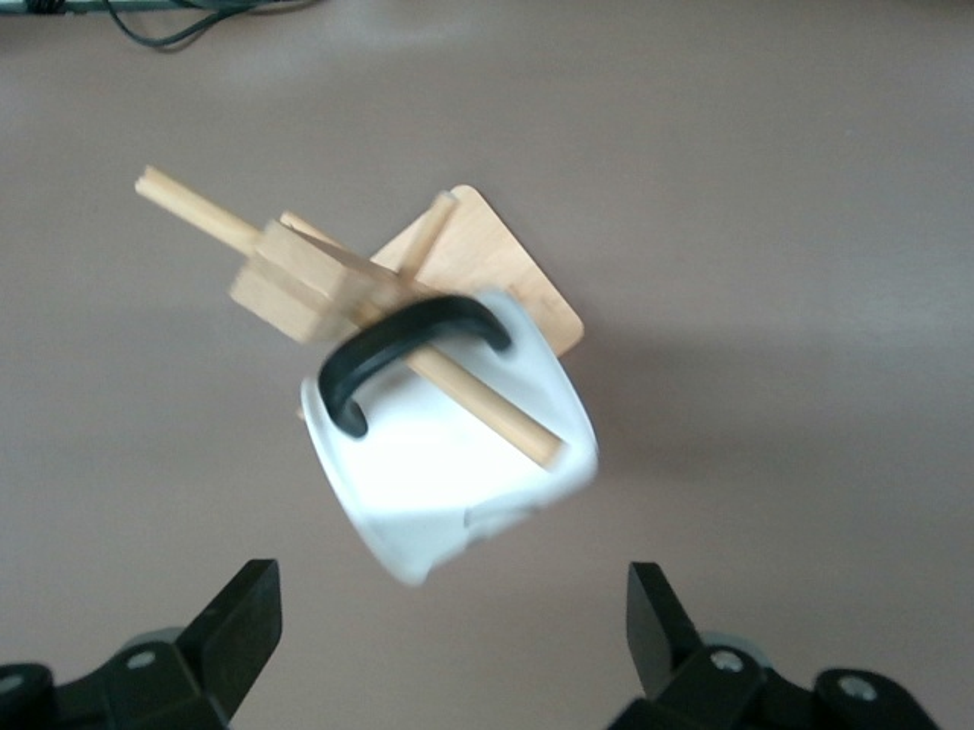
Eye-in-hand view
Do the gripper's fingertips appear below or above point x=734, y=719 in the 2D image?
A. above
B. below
A

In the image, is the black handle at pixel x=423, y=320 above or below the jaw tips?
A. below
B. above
B

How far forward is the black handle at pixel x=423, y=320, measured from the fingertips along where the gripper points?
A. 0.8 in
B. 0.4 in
A

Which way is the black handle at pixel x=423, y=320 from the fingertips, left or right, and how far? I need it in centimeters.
Left 1.0 cm

